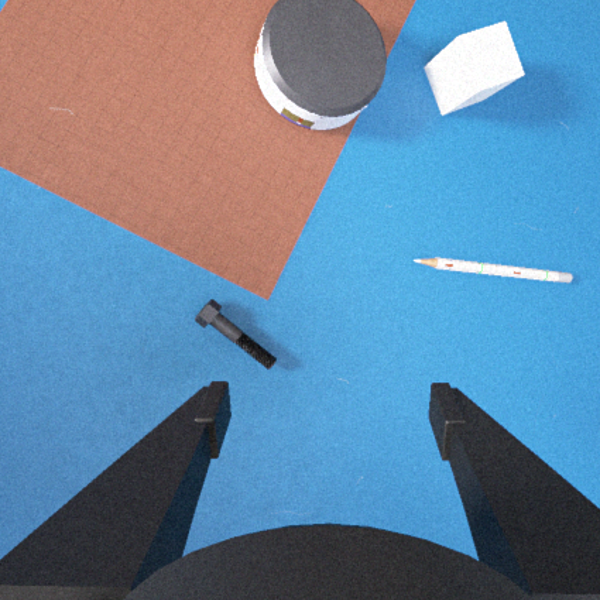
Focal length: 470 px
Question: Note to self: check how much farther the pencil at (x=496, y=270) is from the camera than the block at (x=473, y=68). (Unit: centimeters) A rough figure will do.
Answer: Around 5cm deeper.

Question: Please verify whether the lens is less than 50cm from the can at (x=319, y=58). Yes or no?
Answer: Yes.

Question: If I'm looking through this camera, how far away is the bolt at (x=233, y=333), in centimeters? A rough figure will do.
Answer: It's 30cm away.

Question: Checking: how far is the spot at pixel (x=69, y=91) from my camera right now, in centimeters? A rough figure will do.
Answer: Approximately 29cm.

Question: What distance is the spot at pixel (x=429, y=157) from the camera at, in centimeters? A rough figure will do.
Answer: 35cm.

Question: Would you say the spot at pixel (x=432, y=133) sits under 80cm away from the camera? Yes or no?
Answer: Yes.

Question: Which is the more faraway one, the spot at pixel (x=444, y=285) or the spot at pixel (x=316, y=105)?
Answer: That's the spot at pixel (x=444, y=285).

